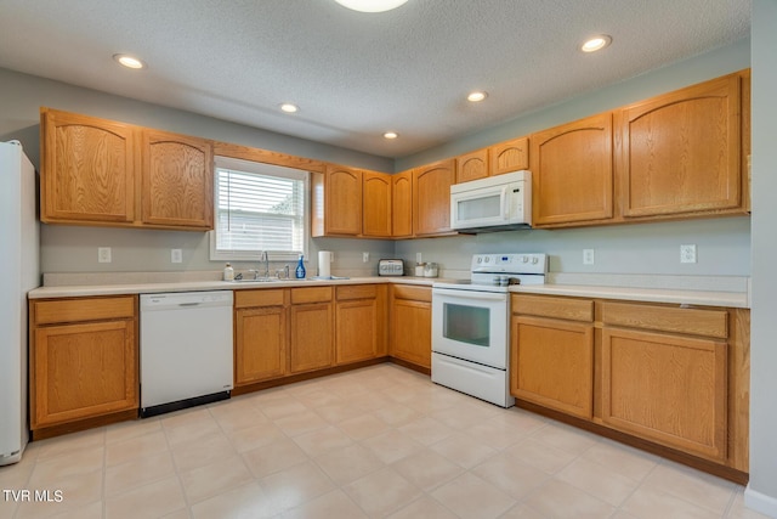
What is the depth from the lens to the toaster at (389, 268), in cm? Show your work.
Opposite edges: (377, 267), (404, 267)
Physical size parallel to the image plane ≈ 32.0 cm
Size in pixels = 404 − 377 = 27 px
Focal length ≈ 370 px
Depth = focal length × physical size / size in pixels = 370 × 32.0 / 27 = 438.5 cm
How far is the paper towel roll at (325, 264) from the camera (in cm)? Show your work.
Opposite edges: (325, 250), (325, 278)
Physical size parallel to the image plane ≈ 30.0 cm
Size in pixels = 278 − 250 = 28 px
Depth = focal length × physical size / size in pixels = 370 × 30.0 / 28 = 396.4 cm
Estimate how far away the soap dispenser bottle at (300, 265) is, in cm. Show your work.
Opposite edges: (300, 254), (300, 279)
Physical size parallel to the image plane ≈ 25.4 cm
Size in pixels = 279 − 254 = 25 px
Depth = focal length × physical size / size in pixels = 370 × 25.4 / 25 = 375.9 cm
